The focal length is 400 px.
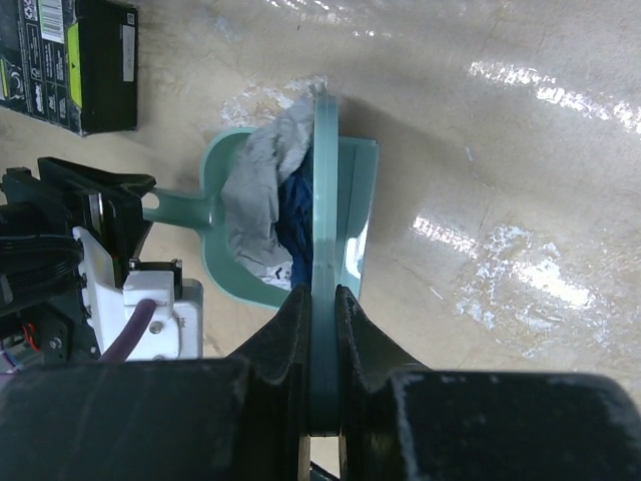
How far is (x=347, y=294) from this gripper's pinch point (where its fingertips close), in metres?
0.017

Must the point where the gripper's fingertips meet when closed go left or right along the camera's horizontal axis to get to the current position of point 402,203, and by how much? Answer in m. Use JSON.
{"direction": "right", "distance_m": 0.052}

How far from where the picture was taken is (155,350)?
18.8 cm

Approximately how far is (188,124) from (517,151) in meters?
0.247

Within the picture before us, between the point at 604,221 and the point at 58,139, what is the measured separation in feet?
1.531

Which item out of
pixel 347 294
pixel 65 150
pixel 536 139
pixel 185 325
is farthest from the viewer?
pixel 65 150

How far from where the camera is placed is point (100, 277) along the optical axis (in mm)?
189

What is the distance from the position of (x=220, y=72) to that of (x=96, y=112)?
102mm

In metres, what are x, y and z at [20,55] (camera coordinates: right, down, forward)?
(-0.233, -0.145, 0.295)

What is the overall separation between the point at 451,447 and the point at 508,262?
25.0cm

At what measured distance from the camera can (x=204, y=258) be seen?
0.326 metres

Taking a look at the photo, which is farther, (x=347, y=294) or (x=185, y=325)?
(x=185, y=325)

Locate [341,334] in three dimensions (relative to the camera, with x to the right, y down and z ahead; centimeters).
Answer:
(0.3, 2.2, 9.8)

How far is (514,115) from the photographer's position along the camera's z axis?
229 mm

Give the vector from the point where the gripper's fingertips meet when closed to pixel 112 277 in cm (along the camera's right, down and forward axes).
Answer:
(-10.1, -0.3, 3.7)

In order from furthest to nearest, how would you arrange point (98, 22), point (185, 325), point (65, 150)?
1. point (65, 150)
2. point (98, 22)
3. point (185, 325)

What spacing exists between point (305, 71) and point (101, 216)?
16.1 cm

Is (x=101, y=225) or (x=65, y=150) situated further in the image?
(x=65, y=150)

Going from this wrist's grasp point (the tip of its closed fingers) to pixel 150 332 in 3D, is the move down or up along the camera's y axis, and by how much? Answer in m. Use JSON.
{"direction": "down", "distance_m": 0.022}

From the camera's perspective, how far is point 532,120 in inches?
8.90

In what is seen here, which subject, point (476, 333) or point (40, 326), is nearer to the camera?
point (40, 326)

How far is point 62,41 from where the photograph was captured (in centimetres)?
27.6

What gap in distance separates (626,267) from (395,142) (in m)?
0.158

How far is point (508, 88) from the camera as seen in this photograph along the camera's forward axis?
22.6 cm

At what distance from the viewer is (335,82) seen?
0.866ft

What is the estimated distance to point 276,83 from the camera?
28.0 centimetres

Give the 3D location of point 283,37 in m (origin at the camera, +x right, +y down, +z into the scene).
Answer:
(-0.030, -0.143, 0.268)
